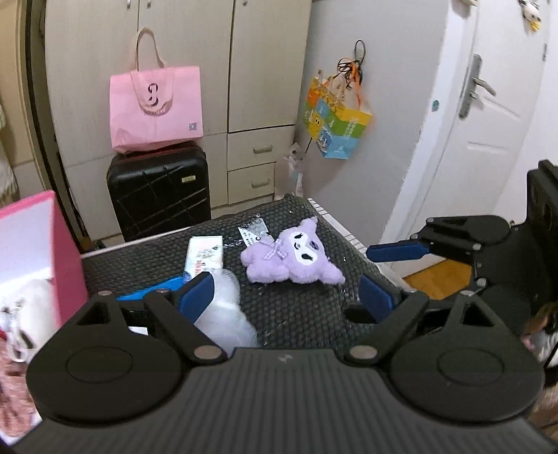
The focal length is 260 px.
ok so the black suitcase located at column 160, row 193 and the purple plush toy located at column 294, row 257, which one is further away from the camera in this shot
The black suitcase.
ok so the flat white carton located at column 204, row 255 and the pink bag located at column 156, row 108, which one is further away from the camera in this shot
The pink bag.
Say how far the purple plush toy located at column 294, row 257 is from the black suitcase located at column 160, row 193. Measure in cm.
65.1 cm.
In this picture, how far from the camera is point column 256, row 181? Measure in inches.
50.5 in.
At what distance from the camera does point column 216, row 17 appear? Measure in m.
0.697 m.
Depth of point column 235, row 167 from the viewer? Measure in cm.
116.5 cm.
